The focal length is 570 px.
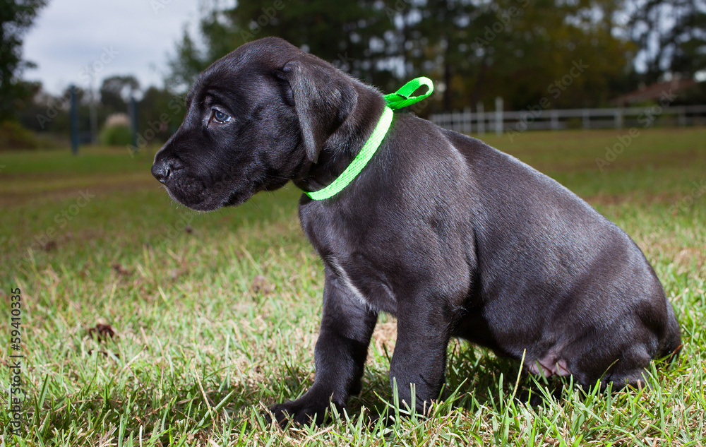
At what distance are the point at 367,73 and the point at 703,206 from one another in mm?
22955

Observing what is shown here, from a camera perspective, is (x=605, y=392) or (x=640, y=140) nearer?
(x=605, y=392)

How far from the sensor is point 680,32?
195ft

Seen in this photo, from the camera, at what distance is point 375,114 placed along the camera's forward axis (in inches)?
79.7

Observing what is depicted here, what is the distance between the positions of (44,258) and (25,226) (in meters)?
1.97

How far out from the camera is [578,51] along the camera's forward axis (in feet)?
160

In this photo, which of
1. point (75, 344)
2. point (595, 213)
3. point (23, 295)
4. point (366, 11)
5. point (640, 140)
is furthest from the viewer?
point (366, 11)

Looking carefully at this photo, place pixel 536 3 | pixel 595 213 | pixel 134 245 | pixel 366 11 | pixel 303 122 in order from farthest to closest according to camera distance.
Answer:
pixel 536 3 > pixel 366 11 > pixel 134 245 > pixel 595 213 > pixel 303 122

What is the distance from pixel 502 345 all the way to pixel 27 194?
9.43m

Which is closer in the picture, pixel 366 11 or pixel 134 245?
pixel 134 245

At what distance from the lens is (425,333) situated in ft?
6.14

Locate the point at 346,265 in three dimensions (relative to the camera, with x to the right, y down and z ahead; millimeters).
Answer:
(-23, 145, 1963)

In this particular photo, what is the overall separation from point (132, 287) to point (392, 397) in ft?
6.58

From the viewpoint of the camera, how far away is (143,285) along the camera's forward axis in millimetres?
3516

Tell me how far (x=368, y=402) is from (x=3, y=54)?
11.4 m

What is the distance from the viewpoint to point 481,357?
2471 millimetres

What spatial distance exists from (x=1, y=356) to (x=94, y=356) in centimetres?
43

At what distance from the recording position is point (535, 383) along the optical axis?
80.3 inches

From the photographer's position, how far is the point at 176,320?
2955mm

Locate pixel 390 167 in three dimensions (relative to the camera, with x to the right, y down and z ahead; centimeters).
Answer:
(13, -19, 193)

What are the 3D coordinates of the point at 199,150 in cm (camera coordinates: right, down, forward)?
(-55, -26, 206)

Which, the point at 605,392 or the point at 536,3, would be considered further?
the point at 536,3

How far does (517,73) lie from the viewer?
4734 centimetres
